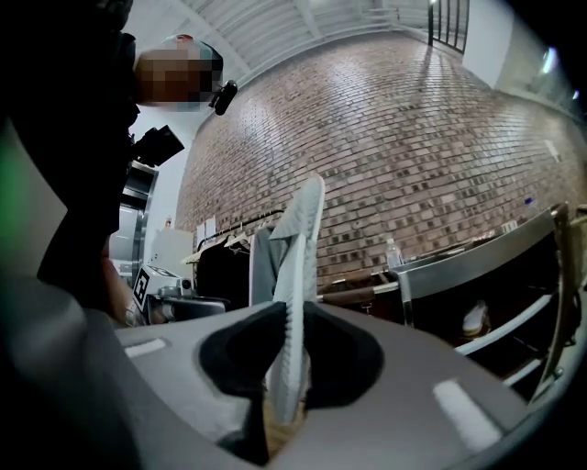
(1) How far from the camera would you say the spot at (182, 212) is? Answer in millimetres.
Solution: 2107 mm
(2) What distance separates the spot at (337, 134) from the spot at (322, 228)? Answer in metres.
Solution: 0.812 m
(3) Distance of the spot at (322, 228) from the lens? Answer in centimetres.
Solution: 92.1 cm
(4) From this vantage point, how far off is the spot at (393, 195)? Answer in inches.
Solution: 29.3 in
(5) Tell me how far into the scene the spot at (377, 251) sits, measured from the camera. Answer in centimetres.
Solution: 74.5 cm
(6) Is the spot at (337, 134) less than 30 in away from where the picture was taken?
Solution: No
